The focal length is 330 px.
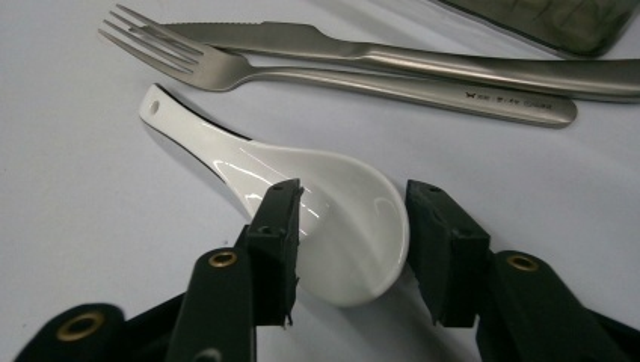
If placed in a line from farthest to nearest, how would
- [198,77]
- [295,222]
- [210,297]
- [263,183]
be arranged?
[198,77], [263,183], [295,222], [210,297]

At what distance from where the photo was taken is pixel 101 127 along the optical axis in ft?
0.49

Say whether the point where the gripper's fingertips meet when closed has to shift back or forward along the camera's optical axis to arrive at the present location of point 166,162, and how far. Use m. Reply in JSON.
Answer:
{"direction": "forward", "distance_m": 0.023}

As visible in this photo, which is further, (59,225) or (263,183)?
(59,225)

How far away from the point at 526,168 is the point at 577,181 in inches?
0.60

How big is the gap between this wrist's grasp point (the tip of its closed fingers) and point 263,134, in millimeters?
45

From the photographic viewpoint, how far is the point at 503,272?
2.47 inches

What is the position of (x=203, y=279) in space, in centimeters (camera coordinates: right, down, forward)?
(-2.2, 1.8, 6.1)

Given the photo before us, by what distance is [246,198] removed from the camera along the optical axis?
0.10 m

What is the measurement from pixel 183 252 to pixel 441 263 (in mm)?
89

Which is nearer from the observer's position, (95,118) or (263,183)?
(263,183)

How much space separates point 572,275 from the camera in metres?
0.09

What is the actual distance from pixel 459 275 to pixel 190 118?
0.12 meters

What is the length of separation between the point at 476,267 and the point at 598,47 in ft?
0.36

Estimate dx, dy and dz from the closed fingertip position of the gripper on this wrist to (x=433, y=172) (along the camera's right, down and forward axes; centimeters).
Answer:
(3.1, -0.9, 0.2)

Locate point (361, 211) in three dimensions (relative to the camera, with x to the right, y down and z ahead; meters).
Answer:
(0.012, 0.009, 0.093)

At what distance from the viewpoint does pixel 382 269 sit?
3.37 inches

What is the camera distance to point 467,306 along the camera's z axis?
0.230 feet

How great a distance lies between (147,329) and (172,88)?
12.2cm

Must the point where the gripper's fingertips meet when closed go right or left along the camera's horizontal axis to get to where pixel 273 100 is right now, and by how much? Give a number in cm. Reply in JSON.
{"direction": "left", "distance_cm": 2.8}

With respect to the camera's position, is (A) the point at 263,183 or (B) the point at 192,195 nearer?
(A) the point at 263,183

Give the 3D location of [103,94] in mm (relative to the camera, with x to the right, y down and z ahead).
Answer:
(-106, -42, 159)

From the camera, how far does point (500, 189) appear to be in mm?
108

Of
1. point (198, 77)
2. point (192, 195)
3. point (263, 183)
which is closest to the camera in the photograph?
point (263, 183)

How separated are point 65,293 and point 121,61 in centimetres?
11.4

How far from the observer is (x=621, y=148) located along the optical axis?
0.11 metres

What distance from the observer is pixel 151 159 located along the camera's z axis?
138mm
